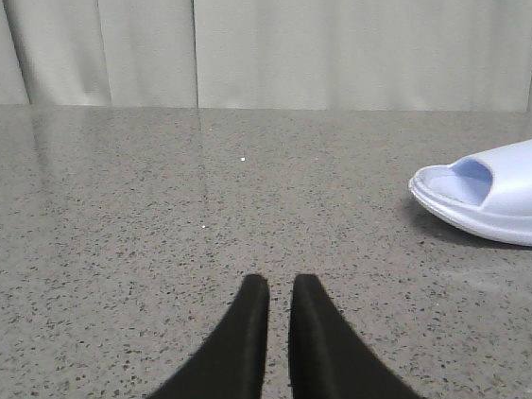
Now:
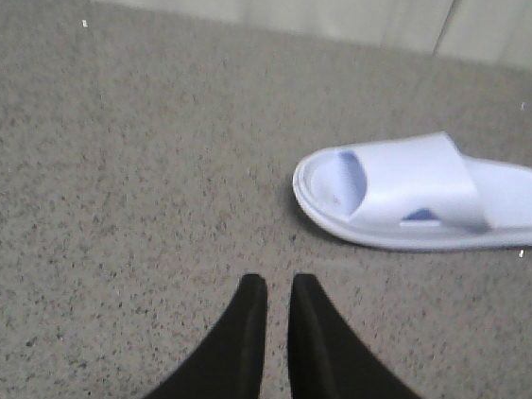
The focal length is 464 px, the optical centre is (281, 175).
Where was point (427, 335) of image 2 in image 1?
out of view
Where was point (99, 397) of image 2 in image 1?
hidden
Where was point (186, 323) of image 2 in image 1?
hidden
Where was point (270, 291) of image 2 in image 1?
[407, 284]
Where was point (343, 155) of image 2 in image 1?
[458, 167]
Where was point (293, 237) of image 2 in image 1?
[421, 242]
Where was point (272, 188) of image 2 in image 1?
[388, 208]
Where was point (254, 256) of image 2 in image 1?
[382, 257]
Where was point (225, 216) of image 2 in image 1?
[344, 229]
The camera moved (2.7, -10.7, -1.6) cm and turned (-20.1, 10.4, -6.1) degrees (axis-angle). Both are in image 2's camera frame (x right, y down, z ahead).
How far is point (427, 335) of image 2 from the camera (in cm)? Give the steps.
In image 1: out of view, so can't triangulate
Estimated depth ≈ 30.3 cm
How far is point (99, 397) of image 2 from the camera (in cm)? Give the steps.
In image 1: hidden, so can't triangulate
Estimated depth ≈ 23.9 cm
